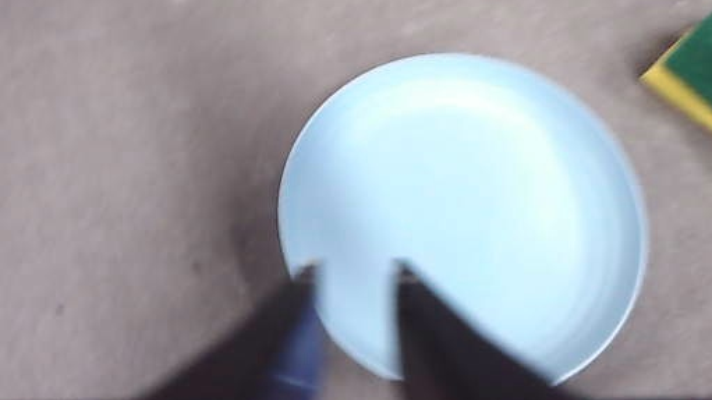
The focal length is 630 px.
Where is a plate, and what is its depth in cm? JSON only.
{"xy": [454, 165], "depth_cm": 38.7}
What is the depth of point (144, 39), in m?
0.43
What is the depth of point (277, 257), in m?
0.36
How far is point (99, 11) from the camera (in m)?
0.44
